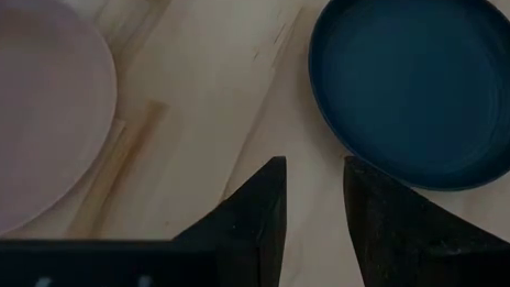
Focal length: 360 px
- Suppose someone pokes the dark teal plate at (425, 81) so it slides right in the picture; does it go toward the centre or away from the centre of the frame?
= away from the centre
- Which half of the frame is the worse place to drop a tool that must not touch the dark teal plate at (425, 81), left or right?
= right
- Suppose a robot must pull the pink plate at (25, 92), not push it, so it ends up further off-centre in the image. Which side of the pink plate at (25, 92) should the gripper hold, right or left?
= left
